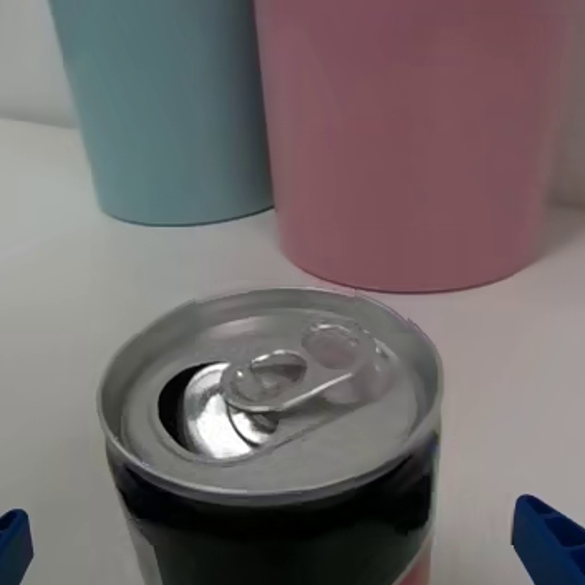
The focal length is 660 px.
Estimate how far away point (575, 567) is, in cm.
11.5
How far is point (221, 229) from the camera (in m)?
0.407
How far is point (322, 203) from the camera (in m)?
0.318
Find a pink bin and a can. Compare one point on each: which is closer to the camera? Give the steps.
Pink bin: at (415, 10), depth ≈ 25.5 cm
Can: at (275, 496), depth ≈ 8.3 cm
Comparison: 8.3 < 25.5
Answer: can
